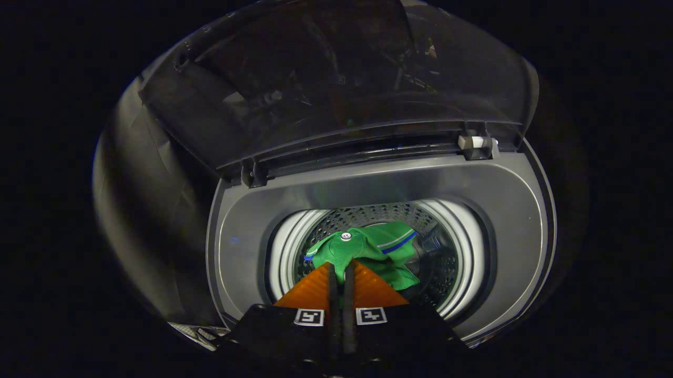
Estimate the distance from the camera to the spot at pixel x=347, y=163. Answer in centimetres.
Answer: 16.2
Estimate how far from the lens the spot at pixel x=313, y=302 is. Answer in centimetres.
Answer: 7.7
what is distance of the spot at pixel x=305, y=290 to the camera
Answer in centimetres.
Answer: 9.1
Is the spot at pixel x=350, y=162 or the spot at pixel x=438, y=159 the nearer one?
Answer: spot at pixel x=438, y=159
